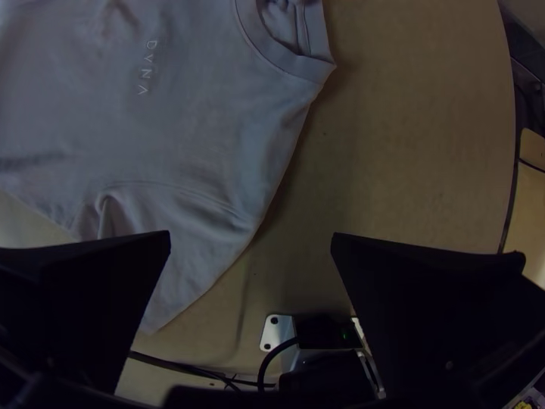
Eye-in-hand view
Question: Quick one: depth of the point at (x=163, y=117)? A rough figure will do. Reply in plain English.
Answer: From where the picture was taken, the point at (x=163, y=117) is about 8in away.

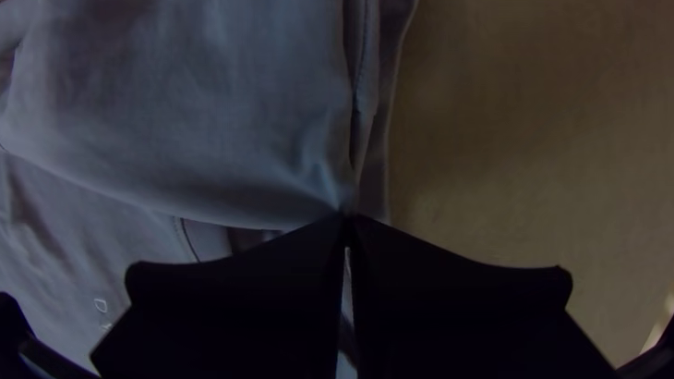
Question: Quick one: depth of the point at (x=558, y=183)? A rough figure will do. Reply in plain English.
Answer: From where the picture was taken, the point at (x=558, y=183) is about 5in away.

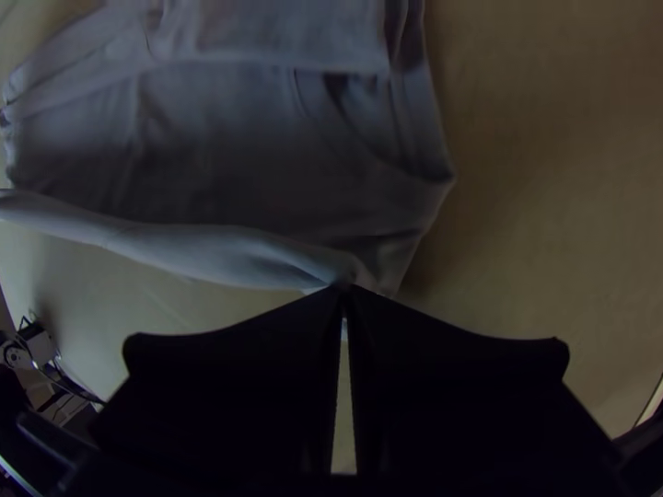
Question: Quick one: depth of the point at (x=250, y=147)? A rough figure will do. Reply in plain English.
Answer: From where the picture was taken, the point at (x=250, y=147) is about 8in away.

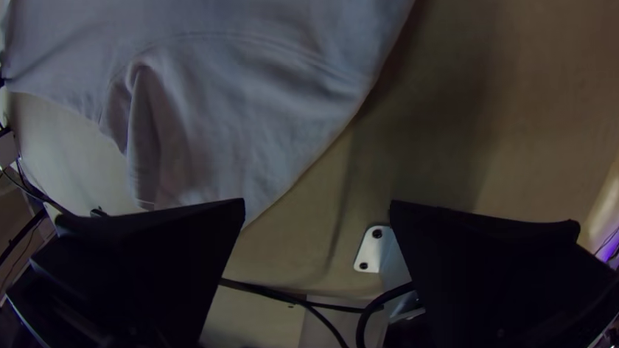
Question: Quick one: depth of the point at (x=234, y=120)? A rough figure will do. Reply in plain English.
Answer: From where the picture was taken, the point at (x=234, y=120) is about 6in away.

